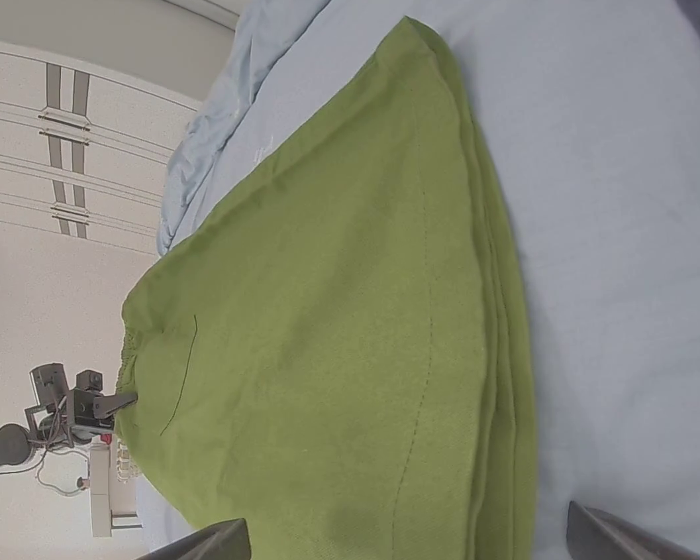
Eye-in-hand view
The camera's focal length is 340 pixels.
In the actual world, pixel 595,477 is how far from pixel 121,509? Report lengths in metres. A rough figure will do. Somewhere around 3.89 m.
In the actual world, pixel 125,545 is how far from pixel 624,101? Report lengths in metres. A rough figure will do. Somewhere around 4.08 m.
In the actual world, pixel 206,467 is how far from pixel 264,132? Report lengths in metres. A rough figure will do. Somewhere around 0.37 m.
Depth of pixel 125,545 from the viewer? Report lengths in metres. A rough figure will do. It's roughly 2.39 m from the lens.
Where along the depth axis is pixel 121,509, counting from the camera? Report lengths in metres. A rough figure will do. Roughly 2.50 m from the viewpoint.
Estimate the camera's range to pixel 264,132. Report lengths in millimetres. Around 412 mm.
